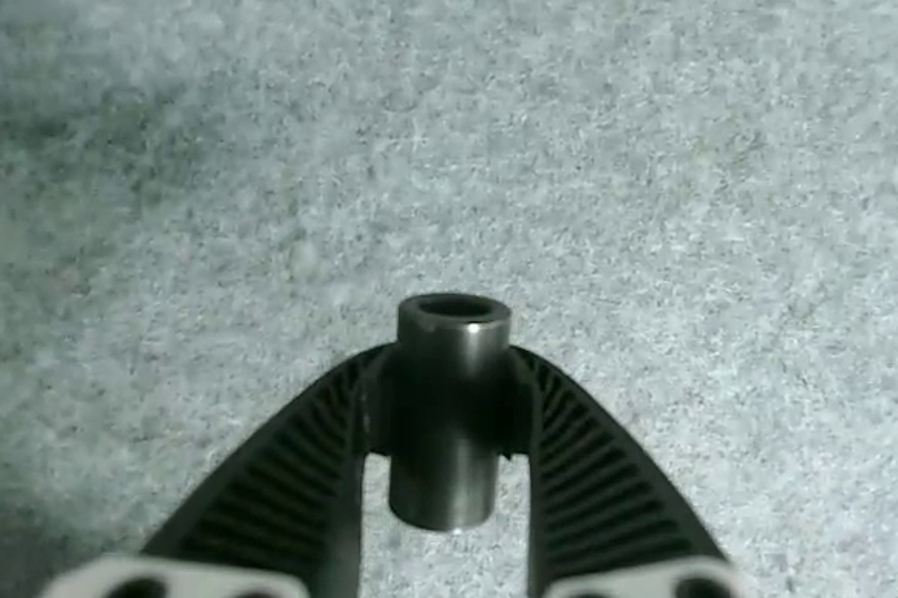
> How much is the width of the dark cylindrical metal sleeve? Roughly is fine.
18 mm
> Give the true size of the dark cylindrical metal sleeve along its longest axis.
A. 9 mm
B. 41 mm
C. 19 mm
B
> Give the depth of the dark cylindrical metal sleeve relative to the camera.
A. 251 mm
B. 118 mm
C. 55 mm
B
